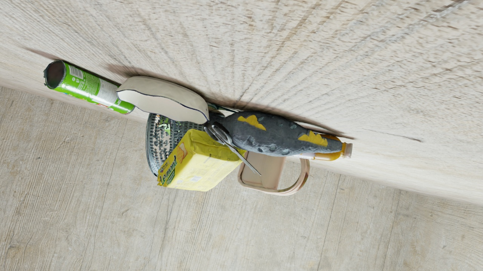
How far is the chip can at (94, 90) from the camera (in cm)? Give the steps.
Edge pixels: (44, 75), (134, 106)
Real span across the line of sight ≈ 23.8 cm
Span in the image = √((134 − 44)² + (106 − 75)²) = 95 px
Focal length ≈ 350 px
Distance = focal length × real span ÷ span in the image = 350 × 23.8 ÷ 95 = 87.7 cm
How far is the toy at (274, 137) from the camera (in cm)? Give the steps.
Edge pixels: (208, 121), (342, 150)
Real span across the line of sight ≈ 31.0 cm
Span in the image = √((342 − 208)² + (150 − 121)²) = 137 px
Distance = focal length × real span ÷ span in the image = 350 × 31.0 ÷ 137 = 79.2 cm
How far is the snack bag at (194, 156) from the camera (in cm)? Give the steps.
Edge pixels: (203, 131), (162, 186)
Real span across the line of sight ≈ 17.8 cm
Span in the image = √((203 − 162)² + (186 − 131)²) = 69 px
Distance = focal length × real span ÷ span in the image = 350 × 17.8 ÷ 69 = 90.3 cm
